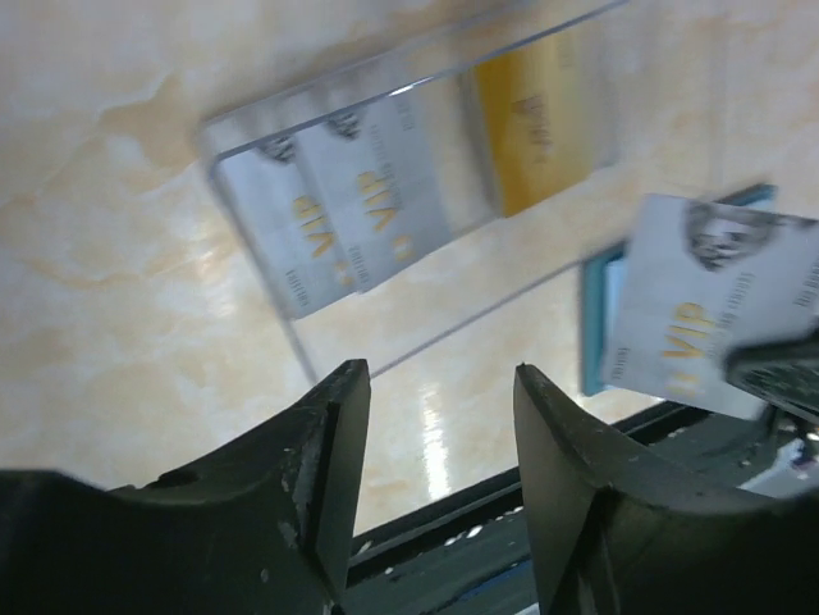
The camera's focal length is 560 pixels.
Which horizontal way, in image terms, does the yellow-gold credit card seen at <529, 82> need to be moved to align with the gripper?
Left.

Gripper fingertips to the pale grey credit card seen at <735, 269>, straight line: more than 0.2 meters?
No.

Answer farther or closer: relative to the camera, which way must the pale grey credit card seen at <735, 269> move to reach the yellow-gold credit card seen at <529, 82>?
Farther.

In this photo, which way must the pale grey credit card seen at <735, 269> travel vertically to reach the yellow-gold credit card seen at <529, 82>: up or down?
Up.

